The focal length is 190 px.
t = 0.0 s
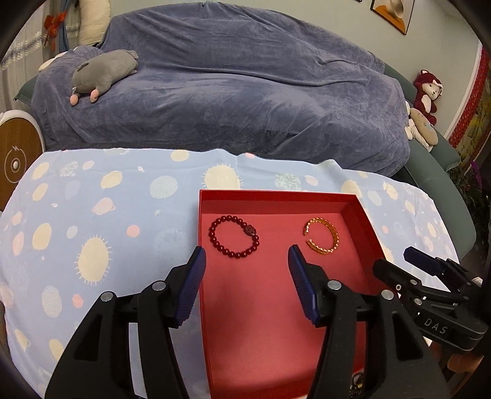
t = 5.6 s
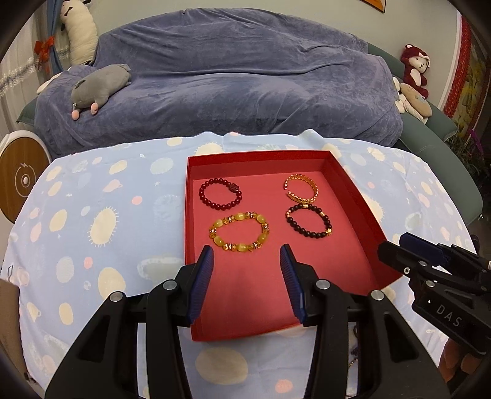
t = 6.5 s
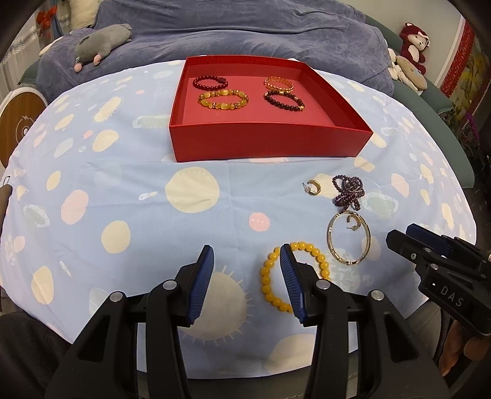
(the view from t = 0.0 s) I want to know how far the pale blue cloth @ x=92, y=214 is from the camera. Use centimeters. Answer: 21.2 cm
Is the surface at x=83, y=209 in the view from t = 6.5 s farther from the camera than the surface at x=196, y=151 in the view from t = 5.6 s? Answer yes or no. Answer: No
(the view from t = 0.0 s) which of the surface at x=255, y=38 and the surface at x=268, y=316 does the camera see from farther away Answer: The surface at x=255, y=38
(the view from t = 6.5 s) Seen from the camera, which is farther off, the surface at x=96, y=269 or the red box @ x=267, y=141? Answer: The red box @ x=267, y=141
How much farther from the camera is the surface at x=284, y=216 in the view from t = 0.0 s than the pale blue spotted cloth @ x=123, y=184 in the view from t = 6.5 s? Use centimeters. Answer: 10.5 cm
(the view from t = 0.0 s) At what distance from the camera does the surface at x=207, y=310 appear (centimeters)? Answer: 17.6 cm
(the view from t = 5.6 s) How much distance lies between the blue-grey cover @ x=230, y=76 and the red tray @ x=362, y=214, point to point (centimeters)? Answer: 93.4 cm
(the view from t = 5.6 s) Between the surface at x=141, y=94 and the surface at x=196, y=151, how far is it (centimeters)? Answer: 68.6 cm
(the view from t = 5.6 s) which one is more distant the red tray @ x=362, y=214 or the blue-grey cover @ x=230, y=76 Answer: The blue-grey cover
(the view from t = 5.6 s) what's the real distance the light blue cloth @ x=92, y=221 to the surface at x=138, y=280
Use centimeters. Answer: 14.1 cm
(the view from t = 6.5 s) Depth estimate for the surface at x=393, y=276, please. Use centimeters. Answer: 15.0 cm
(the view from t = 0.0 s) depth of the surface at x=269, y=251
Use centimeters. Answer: 23.7 cm
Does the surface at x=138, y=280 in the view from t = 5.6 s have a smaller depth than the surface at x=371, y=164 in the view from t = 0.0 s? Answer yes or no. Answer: Yes
